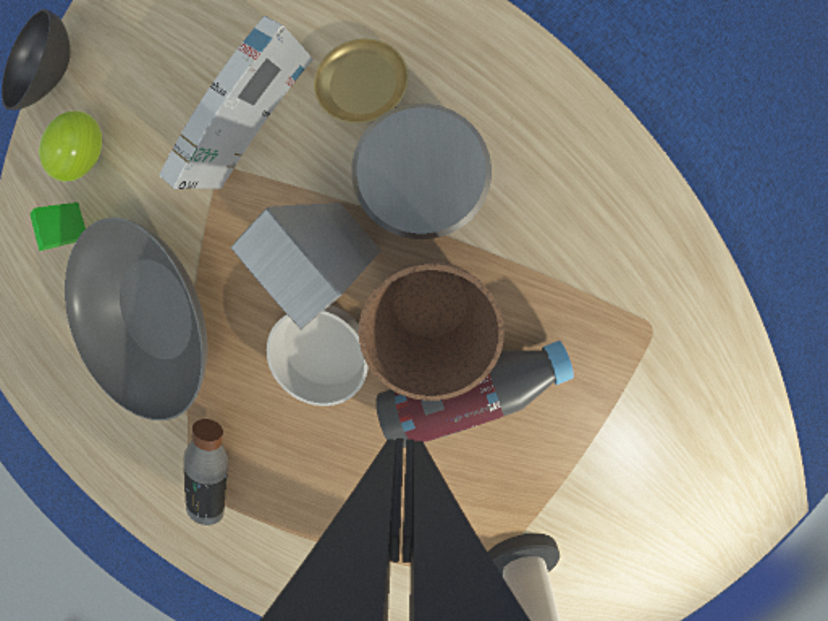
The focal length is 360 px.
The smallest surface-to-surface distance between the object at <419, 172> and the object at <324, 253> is 1.4 cm.
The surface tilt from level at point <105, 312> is 36 deg.
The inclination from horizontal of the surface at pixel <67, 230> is 90 deg.
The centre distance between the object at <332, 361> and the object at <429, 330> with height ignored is 9.0 cm.
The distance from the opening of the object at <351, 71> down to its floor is 0.9 cm.
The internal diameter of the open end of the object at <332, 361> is 7.2 cm.
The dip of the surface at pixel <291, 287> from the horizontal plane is 0 deg.
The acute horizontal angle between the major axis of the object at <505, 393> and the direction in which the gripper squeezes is 24 deg.
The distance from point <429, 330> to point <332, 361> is 8.0 cm.
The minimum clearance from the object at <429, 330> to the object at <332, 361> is 1.6 cm.
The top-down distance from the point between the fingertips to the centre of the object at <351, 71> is 16.6 cm.
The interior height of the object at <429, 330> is 6.6 cm.
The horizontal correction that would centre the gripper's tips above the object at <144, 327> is 24.1 cm.
